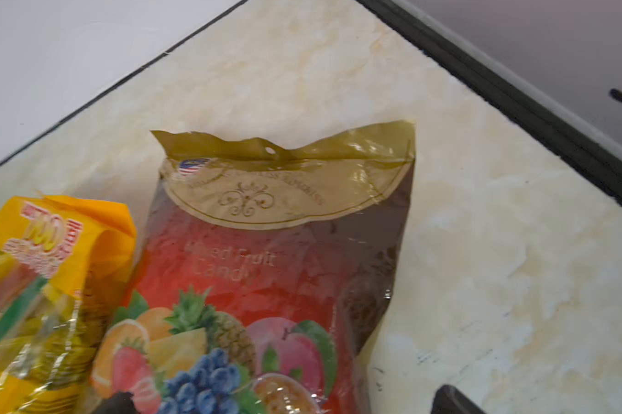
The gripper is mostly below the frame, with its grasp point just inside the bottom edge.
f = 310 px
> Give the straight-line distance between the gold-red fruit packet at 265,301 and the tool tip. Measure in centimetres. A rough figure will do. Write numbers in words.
eight centimetres
